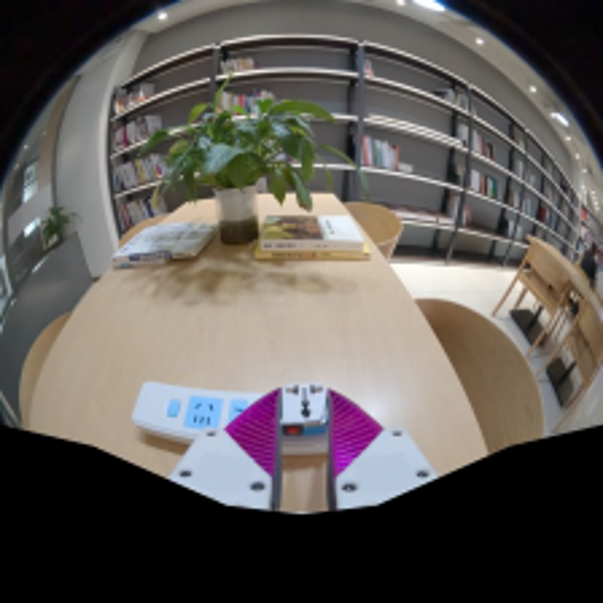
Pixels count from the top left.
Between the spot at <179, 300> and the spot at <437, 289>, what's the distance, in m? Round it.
1.90 m.
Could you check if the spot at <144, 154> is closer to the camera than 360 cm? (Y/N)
Y.
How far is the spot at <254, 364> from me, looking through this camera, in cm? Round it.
26 cm.
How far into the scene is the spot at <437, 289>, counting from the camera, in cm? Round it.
171 cm.
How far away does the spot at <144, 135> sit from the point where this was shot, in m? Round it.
1.23 m.
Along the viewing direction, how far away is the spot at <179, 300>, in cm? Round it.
35 cm.
